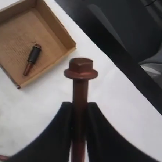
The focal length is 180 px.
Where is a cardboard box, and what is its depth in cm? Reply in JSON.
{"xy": [6, 37], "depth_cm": 39.5}
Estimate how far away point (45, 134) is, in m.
0.079
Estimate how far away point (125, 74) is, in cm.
49.6
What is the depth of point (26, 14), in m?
0.425
